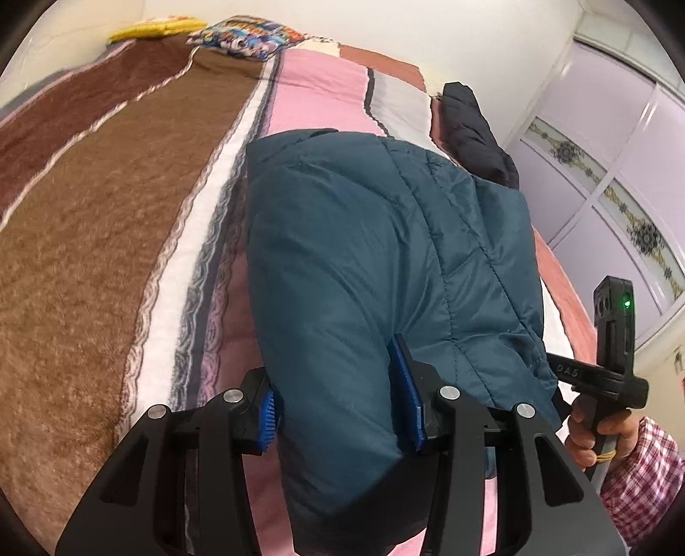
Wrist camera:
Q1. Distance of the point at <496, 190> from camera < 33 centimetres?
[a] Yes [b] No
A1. a

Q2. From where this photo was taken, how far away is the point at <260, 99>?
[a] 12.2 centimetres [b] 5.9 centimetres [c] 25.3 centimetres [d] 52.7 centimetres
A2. d

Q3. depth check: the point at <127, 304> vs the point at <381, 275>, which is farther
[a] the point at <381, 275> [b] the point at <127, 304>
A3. b

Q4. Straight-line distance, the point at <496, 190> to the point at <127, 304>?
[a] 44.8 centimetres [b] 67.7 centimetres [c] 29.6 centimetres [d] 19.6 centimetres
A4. c

